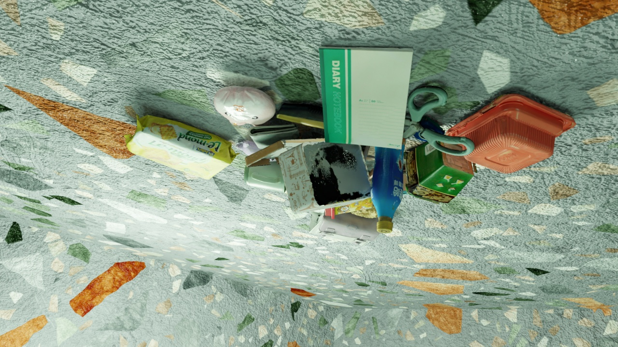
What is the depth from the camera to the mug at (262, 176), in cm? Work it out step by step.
Edges: (244, 176), (282, 176)
Physical size across the line of sight ≈ 9.6 cm
Apparent size = 282 - 244 = 38 px
Focal length ≈ 440 px
Distance = focal length · physical size / apparent size = 440 · 9.6 / 38 = 111.2 cm
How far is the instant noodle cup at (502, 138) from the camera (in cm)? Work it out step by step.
Edges: (446, 134), (575, 122)
Physical size across the line of sight ≈ 24.2 cm
Apparent size = √((575 - 446)² + (134 - 122)²) = 130 px
Distance = focal length · physical size / apparent size = 440 · 24.2 / 130 = 81.9 cm
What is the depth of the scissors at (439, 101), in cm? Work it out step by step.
Edges: (403, 138), (468, 138)
Physical size across the line of sight ≈ 11.8 cm
Apparent size = 468 - 403 = 65 px
Distance = focal length · physical size / apparent size = 440 · 11.8 / 65 = 79.9 cm
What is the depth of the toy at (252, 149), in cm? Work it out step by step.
Edges: (235, 145), (266, 147)
Physical size across the line of sight ≈ 7.4 cm
Apparent size = √((266 - 235)² + (147 - 145)²) = 31 px
Distance = focal length · physical size / apparent size = 440 · 7.4 / 31 = 105.0 cm
